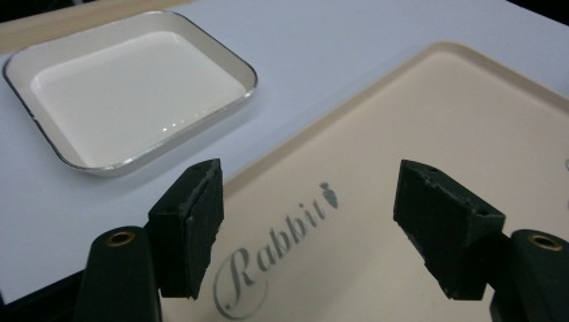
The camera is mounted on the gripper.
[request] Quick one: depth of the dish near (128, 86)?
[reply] 9.9in
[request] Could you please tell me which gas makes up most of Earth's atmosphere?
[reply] Nitrogen
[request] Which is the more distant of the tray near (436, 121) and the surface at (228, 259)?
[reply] the tray near (436, 121)
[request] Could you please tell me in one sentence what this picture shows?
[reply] A pair of black gripper fingers is held over a beige tray printed with the word "Rabbit", with a shallow white tray beside it on a white surface.
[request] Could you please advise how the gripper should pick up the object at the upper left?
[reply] Grip its raised rim and keep it level
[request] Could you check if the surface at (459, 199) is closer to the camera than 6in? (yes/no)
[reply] yes
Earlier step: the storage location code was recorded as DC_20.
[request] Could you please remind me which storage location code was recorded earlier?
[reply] DC_20
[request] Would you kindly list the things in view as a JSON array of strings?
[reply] ["white tray with a dark rim", "beige tray with printed lettering", "black gripper fingers", "white surface"]
